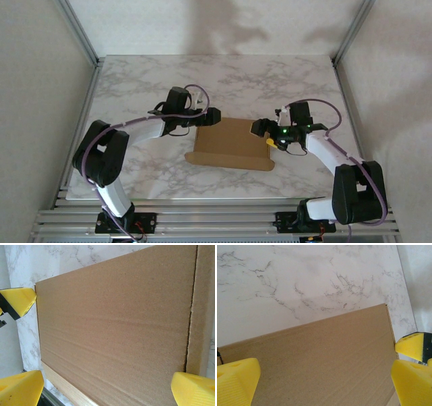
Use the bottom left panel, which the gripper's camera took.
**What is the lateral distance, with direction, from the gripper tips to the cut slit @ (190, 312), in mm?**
53 millimetres to the right

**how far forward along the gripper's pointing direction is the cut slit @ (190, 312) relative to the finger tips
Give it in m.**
0.012 metres

